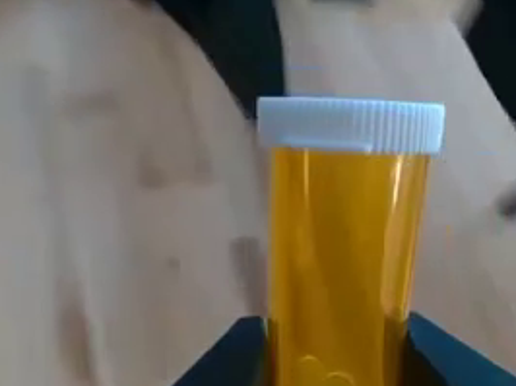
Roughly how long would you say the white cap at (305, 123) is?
0.027m
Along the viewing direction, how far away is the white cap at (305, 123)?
0.088m
